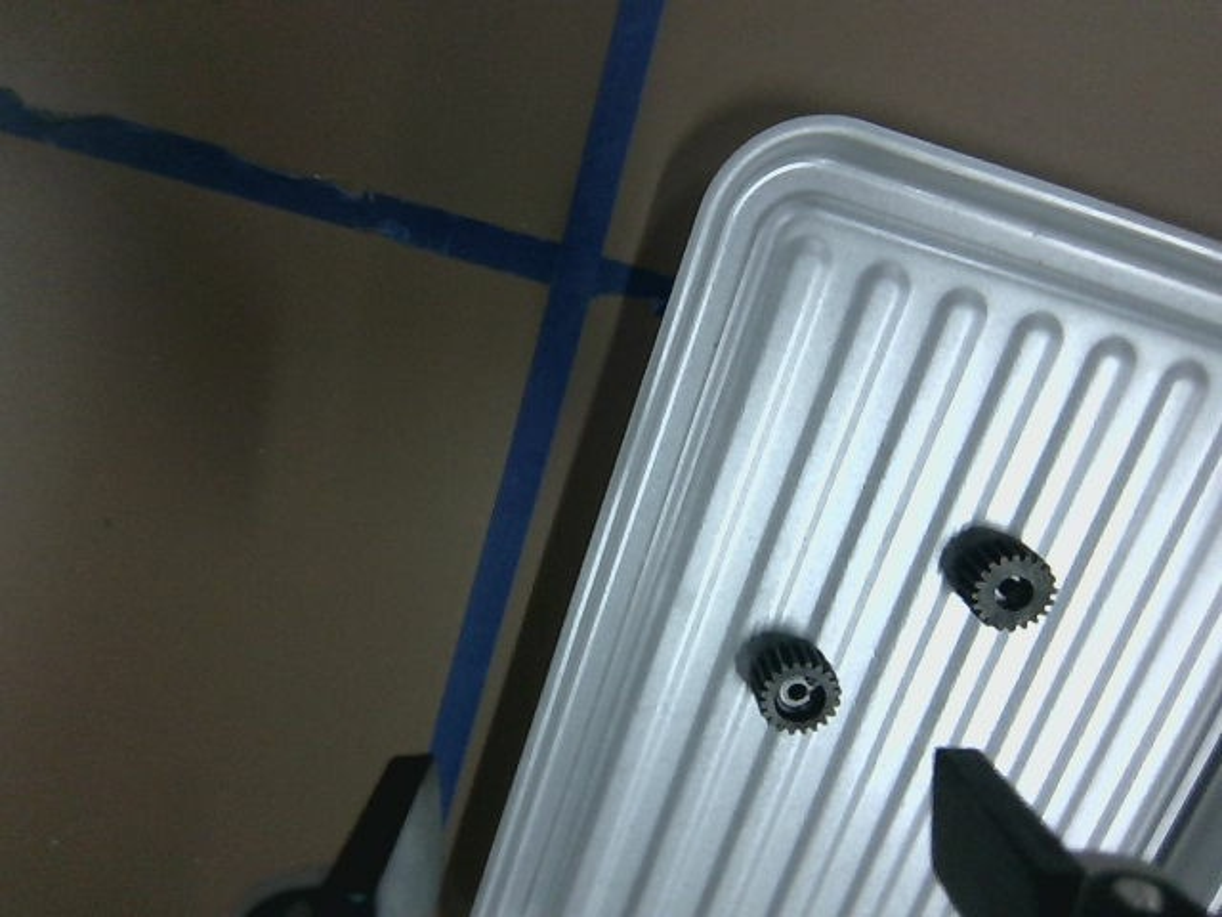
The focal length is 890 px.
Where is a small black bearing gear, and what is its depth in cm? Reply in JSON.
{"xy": [1003, 581], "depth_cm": 22.6}
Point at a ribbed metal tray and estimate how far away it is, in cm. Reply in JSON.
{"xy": [919, 342], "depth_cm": 21.7}
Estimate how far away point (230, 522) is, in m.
0.225
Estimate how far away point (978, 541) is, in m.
0.230
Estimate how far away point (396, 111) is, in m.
0.202
